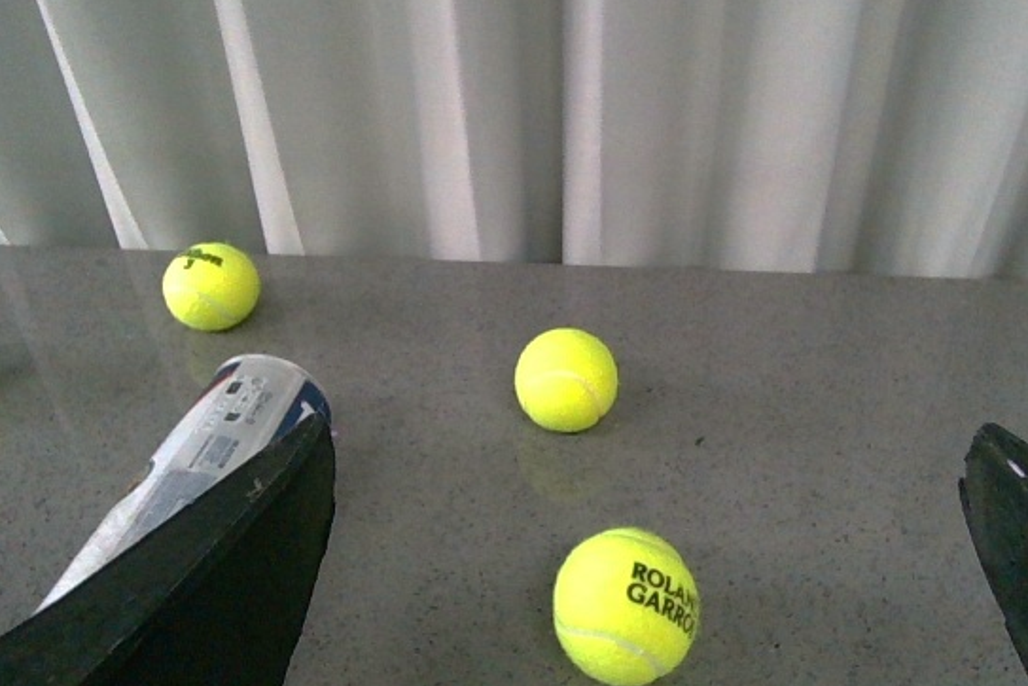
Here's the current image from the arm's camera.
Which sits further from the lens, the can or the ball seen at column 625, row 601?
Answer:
can
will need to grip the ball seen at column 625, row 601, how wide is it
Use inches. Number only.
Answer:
2.5
